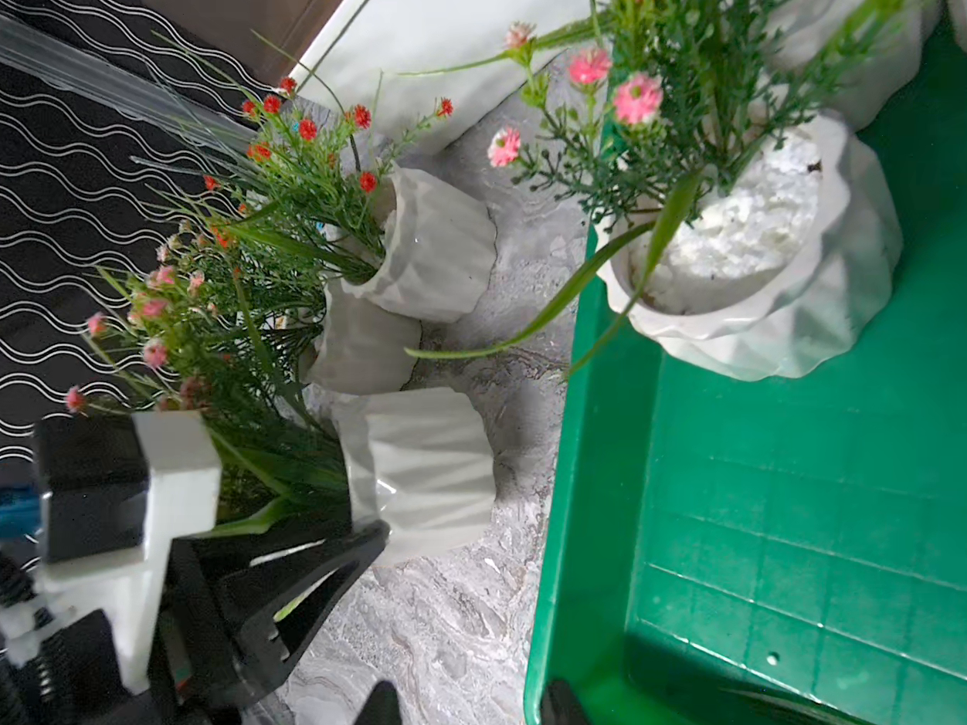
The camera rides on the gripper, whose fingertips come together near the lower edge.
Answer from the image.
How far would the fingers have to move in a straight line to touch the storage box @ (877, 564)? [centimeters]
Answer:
18.4 cm
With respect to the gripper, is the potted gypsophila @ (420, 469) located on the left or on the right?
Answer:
Left
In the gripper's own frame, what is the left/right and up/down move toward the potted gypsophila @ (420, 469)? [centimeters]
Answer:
Left by 3.1 cm and down by 5.5 cm
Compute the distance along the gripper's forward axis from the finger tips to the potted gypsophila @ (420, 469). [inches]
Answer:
6.6 in
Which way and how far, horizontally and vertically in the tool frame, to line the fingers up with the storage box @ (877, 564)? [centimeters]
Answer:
Right by 15.2 cm and down by 4.7 cm
